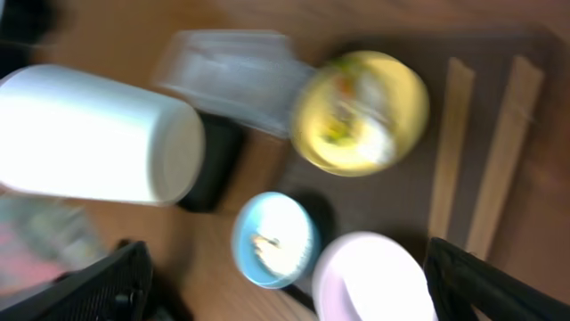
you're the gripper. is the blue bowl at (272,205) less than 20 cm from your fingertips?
No.
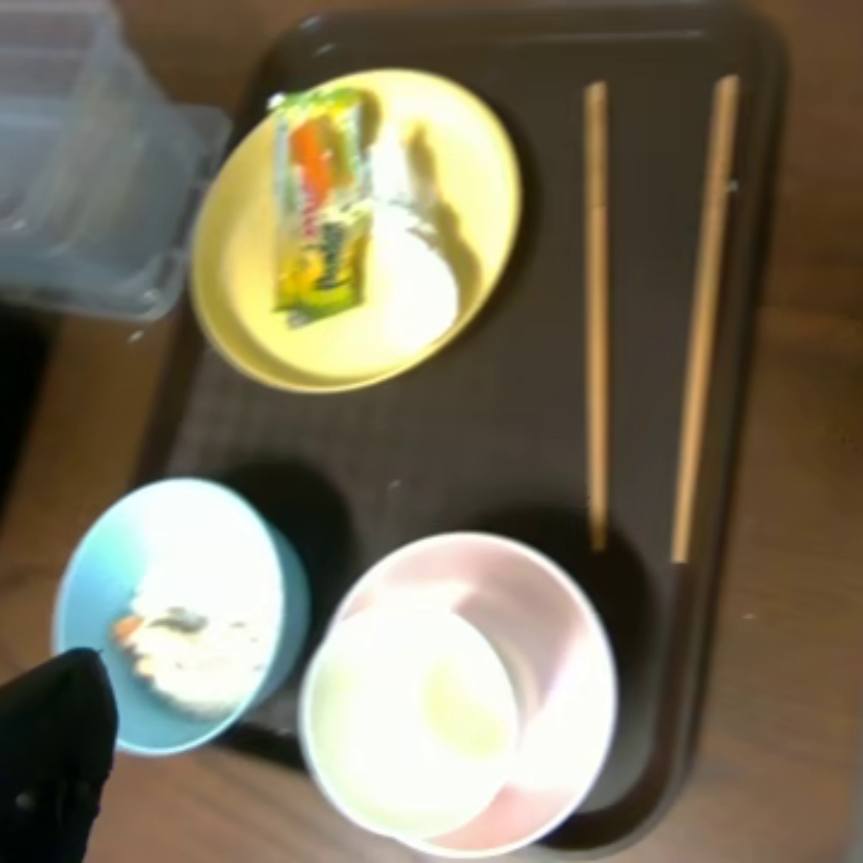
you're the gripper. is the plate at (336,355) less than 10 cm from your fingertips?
No.
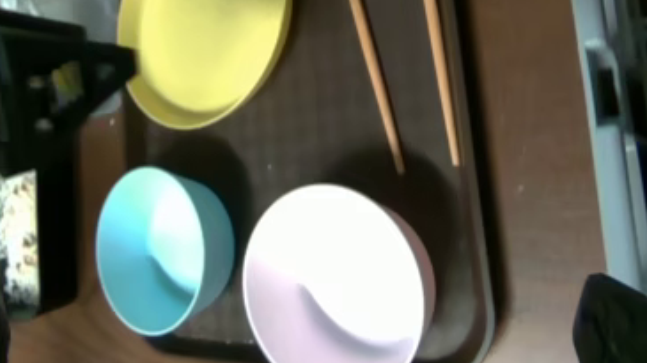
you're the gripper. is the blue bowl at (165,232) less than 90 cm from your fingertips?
Yes.
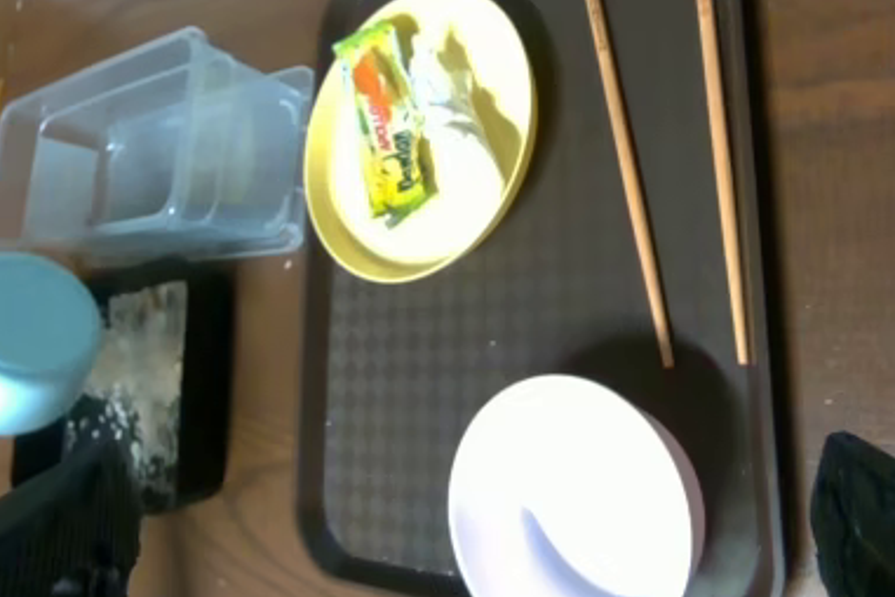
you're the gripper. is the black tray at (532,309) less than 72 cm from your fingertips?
Yes.
